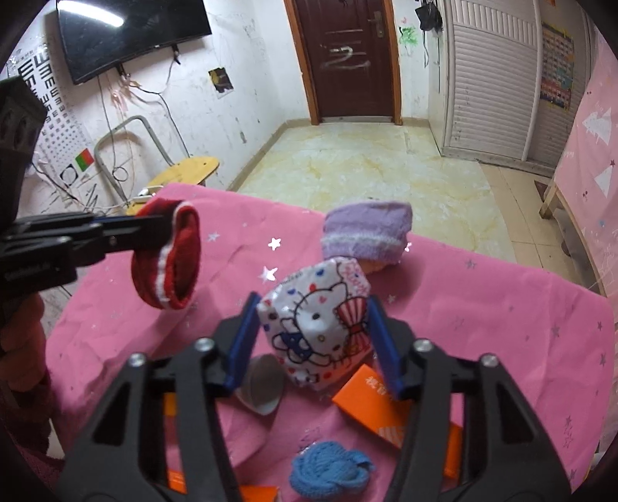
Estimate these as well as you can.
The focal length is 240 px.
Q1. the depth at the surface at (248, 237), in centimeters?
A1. 19.8

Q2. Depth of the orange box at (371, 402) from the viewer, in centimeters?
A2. 8.6

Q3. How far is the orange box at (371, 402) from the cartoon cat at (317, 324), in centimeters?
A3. 4.4

